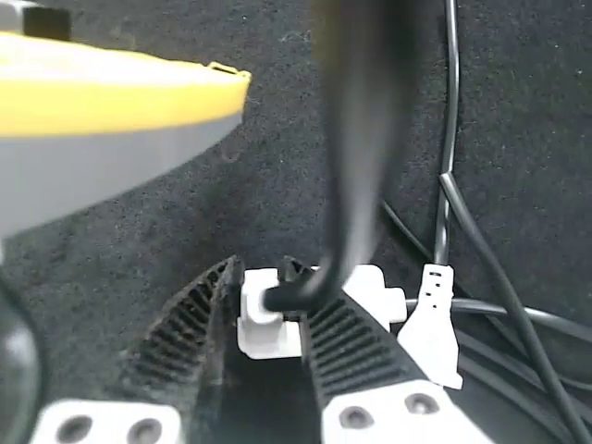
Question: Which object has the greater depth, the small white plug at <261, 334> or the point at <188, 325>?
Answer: the small white plug at <261, 334>

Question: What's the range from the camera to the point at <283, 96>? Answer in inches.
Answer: approximately 7.2 inches

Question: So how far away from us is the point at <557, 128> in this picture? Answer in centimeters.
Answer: approximately 17.1 centimeters

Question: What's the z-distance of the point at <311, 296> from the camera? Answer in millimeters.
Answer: approximately 112 millimeters

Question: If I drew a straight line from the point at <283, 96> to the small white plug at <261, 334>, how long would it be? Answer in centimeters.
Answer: approximately 10.7 centimeters

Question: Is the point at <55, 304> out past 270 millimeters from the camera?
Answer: no

